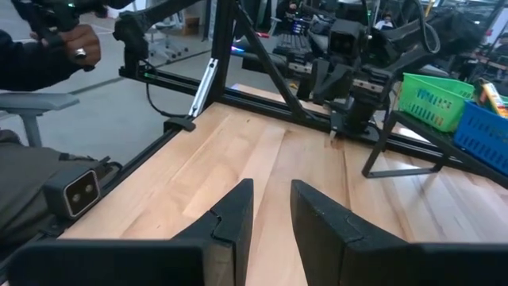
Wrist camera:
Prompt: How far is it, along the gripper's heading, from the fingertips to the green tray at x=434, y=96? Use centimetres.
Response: Approx. 29.0 cm.

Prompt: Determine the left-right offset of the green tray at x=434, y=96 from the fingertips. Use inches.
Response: Right: 10.4 in.

